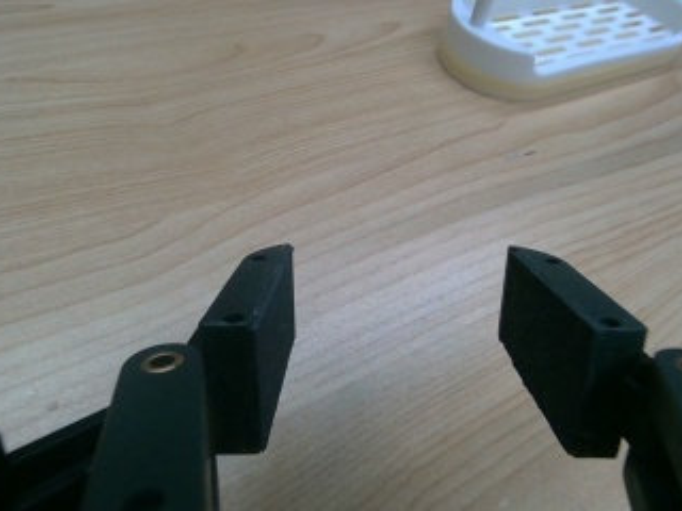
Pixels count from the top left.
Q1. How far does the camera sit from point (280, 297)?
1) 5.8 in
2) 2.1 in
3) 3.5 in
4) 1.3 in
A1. 3

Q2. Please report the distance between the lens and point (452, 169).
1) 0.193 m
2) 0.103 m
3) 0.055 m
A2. 1

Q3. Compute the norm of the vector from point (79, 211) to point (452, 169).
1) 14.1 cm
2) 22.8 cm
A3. 1

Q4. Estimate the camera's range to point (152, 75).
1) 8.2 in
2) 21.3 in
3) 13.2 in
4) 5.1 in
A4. 1

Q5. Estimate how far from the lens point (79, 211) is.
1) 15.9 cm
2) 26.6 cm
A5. 1

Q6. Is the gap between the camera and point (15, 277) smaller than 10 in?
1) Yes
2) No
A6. 1

